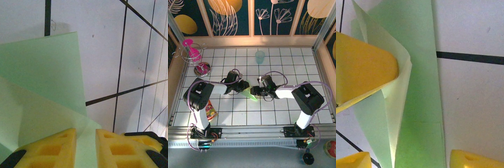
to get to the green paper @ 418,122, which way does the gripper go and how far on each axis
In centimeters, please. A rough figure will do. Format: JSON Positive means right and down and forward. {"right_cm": 1, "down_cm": -1, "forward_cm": 3}
